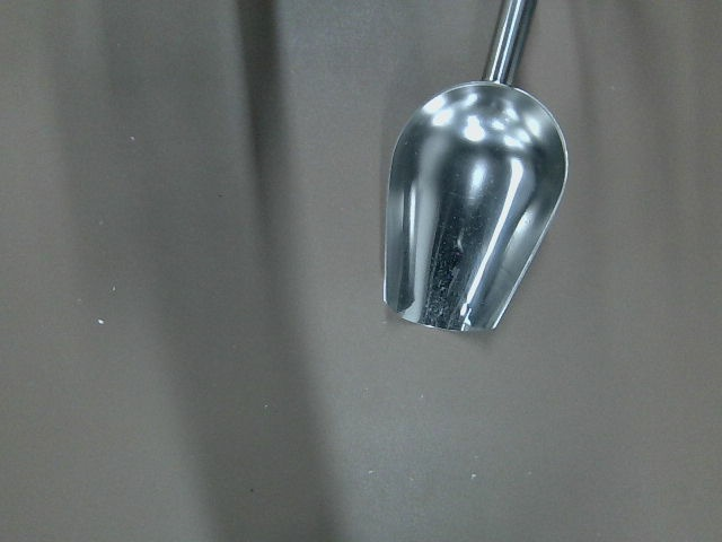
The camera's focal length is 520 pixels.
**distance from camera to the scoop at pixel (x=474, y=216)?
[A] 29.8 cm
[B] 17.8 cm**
[A] 29.8 cm

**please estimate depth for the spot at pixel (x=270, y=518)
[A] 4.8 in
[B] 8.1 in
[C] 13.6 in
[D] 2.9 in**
[C] 13.6 in

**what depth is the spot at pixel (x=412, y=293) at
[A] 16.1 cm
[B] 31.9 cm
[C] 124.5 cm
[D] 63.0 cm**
[B] 31.9 cm

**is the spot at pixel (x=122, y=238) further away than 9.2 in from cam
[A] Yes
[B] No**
[A] Yes

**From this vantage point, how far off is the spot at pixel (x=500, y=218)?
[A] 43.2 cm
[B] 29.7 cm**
[B] 29.7 cm

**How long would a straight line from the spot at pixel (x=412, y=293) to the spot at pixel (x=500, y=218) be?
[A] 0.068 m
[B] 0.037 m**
[A] 0.068 m

